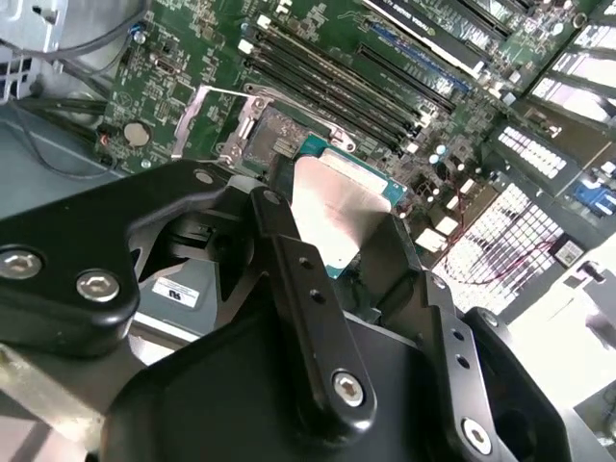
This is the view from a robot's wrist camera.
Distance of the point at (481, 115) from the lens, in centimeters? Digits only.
30.8
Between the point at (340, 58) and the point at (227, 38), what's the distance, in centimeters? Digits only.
8.5
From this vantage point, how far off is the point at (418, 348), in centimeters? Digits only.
9.3
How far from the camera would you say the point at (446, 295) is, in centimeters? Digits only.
11.4
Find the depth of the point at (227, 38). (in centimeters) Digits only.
28.2
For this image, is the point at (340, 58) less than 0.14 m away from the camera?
No.
